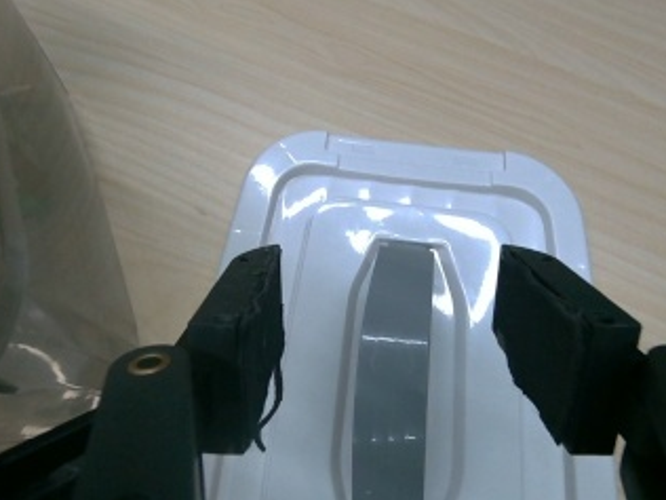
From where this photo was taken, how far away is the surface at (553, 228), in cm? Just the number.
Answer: 22.2
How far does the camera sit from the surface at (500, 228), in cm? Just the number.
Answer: 22.7
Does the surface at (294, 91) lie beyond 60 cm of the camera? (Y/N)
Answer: N
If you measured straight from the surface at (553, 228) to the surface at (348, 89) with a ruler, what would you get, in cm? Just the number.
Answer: 13.6
